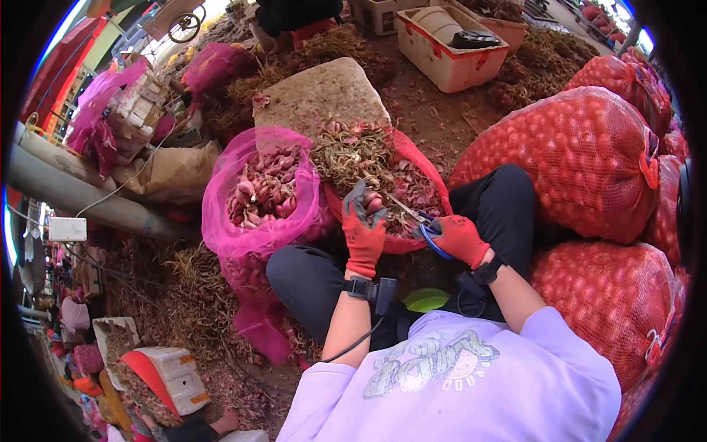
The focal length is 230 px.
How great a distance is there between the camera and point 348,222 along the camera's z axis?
40.7 cm

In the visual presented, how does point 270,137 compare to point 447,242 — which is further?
point 270,137

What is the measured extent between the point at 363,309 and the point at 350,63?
871mm

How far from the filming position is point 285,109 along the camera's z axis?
73.7cm

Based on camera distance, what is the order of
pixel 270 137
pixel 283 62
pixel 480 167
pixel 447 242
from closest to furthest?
pixel 447 242
pixel 480 167
pixel 270 137
pixel 283 62

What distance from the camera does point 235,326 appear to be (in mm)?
822

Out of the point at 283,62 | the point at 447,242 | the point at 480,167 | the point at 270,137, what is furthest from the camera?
the point at 283,62

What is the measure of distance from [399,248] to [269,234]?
312 millimetres

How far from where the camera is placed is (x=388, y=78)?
1.022 m

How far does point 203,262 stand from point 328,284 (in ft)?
2.644

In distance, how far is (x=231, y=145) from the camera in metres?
0.555

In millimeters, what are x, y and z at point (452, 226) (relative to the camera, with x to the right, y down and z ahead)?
(186, 19, 387)

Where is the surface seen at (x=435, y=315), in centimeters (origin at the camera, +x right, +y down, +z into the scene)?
(17.2, 20.1, 40.3)

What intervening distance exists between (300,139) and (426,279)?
2.285ft

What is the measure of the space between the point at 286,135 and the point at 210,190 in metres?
0.273

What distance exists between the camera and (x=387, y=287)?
389 millimetres

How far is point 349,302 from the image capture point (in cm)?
37.8

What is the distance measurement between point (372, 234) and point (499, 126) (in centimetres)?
54.0

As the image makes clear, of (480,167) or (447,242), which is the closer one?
(447,242)

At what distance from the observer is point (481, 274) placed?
347 mm

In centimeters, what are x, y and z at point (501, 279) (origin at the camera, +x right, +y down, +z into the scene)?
(26.3, 11.1, 31.9)

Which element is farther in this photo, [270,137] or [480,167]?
[270,137]

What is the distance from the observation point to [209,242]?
44.8cm
